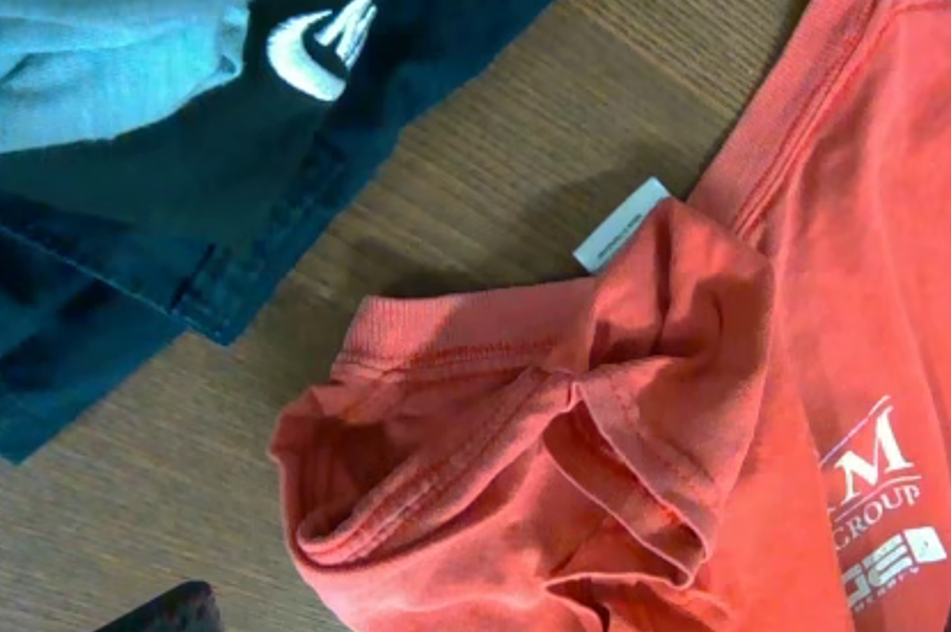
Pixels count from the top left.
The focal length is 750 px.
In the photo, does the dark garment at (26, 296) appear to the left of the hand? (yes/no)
Yes
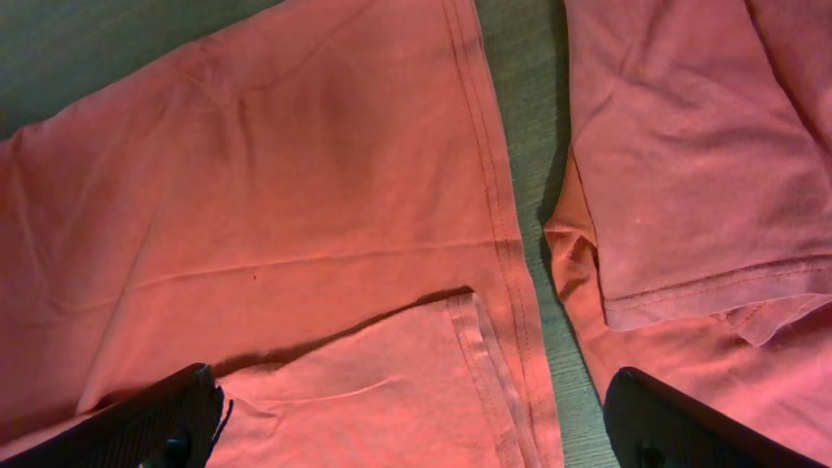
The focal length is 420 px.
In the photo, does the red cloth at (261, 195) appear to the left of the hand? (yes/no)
Yes
